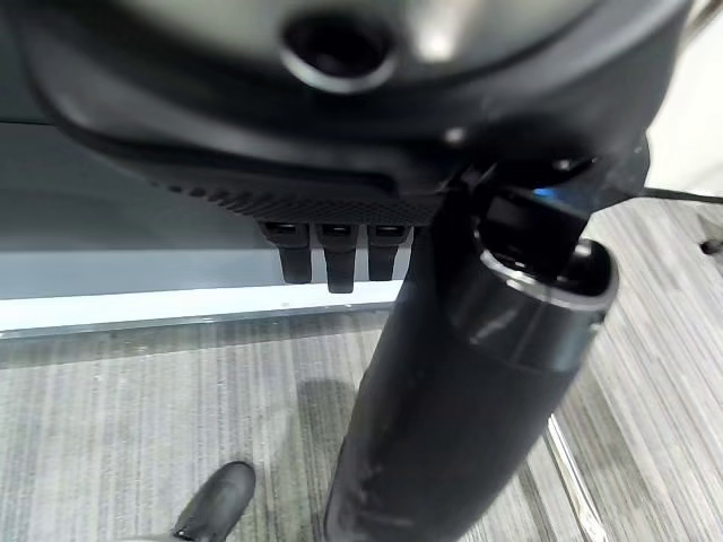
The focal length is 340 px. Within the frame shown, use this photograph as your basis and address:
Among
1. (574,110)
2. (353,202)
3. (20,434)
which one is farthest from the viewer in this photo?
(20,434)

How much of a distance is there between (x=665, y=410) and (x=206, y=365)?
3.359ft

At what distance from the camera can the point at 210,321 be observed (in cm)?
59.3

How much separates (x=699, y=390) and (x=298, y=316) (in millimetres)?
1043

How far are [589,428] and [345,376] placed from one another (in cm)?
54.3

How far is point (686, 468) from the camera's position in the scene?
2.516 feet

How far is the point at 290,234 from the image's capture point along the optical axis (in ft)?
0.36

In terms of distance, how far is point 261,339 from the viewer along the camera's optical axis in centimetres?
60.5

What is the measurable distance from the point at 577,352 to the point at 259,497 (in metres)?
0.59

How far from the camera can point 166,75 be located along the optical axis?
45 mm

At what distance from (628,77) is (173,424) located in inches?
24.75

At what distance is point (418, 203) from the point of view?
0.07 metres

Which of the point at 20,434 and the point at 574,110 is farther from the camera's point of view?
the point at 20,434

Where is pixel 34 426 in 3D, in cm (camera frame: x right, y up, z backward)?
(-47.5, -19.7, -46.8)

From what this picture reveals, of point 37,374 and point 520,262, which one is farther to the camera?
point 37,374

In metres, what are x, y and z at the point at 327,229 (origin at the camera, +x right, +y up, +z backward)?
(-0.015, 0.016, -0.099)

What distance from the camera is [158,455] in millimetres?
496

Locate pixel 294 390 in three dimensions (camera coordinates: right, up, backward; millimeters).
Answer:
(-143, -181, -586)

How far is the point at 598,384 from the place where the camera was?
796 millimetres

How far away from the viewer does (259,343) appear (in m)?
0.60

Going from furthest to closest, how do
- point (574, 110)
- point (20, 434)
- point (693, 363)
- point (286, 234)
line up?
point (693, 363) > point (20, 434) > point (286, 234) > point (574, 110)

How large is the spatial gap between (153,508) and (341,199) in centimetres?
60.0
